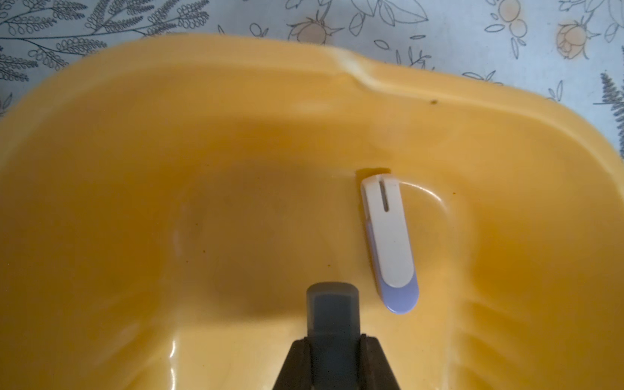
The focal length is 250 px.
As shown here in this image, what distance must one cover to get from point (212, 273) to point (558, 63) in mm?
193

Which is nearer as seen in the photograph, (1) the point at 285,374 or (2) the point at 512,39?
(1) the point at 285,374

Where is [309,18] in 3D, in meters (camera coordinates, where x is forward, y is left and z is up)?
(0.118, 0.001, 0.075)

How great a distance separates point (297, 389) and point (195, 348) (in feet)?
0.223

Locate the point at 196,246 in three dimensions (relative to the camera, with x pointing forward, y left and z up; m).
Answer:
(0.110, 0.048, -0.021)

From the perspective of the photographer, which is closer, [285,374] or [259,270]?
[285,374]

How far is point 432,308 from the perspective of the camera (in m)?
0.115

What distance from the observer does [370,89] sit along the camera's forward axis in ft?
0.202

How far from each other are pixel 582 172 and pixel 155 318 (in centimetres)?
15.4

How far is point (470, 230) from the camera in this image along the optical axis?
0.113 m

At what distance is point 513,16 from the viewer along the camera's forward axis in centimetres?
12.2

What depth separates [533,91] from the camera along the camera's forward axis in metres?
0.122

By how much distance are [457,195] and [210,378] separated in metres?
0.133

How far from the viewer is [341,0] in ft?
0.389

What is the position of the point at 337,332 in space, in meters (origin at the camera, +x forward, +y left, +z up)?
(0.081, -0.009, -0.043)

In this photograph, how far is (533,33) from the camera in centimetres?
12.2

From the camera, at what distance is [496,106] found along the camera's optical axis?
62 millimetres

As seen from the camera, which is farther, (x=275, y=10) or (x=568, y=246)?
(x=275, y=10)

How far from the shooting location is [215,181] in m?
0.110

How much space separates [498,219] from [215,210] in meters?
0.119

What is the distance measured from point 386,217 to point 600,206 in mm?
65
